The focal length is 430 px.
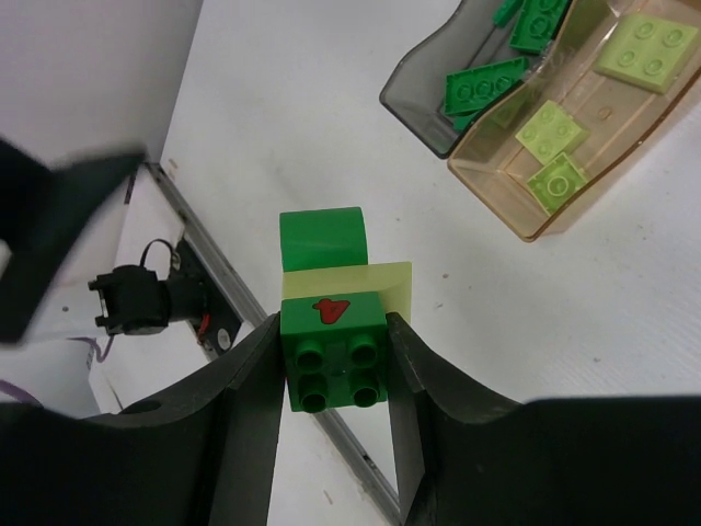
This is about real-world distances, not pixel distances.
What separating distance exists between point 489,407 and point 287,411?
0.495 meters

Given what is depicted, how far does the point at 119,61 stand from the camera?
669mm

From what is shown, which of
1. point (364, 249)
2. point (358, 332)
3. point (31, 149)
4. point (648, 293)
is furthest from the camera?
point (31, 149)

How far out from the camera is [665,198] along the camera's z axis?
0.862 feet

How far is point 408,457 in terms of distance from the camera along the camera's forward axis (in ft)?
0.278

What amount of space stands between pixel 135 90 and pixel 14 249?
0.602 meters

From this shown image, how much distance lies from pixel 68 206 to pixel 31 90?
0.569 m

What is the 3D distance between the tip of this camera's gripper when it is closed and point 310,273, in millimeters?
20

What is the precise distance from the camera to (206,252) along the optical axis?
0.629 m

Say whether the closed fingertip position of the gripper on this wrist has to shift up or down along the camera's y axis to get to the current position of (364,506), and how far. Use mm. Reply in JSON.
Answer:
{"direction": "down", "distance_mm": 233}

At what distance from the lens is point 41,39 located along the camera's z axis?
591 millimetres

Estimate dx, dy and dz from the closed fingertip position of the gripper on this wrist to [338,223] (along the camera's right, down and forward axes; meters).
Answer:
(0.000, -0.035, 0.014)

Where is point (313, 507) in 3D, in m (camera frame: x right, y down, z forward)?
(-0.046, 0.285, 0.508)

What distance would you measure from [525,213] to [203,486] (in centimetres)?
28.7

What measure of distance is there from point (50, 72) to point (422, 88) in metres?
0.587

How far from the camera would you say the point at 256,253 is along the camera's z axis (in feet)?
1.821

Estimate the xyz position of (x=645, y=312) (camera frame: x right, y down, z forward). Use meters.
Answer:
(0.187, 0.030, 0.274)

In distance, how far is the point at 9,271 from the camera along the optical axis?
208 millimetres

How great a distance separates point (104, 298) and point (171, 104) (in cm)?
40.9

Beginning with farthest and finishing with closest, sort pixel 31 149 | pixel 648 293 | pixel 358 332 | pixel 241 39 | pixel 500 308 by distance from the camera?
pixel 31 149 → pixel 241 39 → pixel 500 308 → pixel 648 293 → pixel 358 332

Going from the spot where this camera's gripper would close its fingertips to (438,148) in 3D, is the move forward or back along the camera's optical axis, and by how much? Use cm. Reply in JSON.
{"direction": "forward", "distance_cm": 15.1}

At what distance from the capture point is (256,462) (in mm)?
96

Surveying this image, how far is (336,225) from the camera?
0.162 m

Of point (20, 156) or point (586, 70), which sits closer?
point (20, 156)

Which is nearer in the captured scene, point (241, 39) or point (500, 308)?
point (500, 308)

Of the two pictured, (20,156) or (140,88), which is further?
(140,88)

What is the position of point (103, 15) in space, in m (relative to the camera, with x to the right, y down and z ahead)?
(-0.360, -0.361, 0.618)
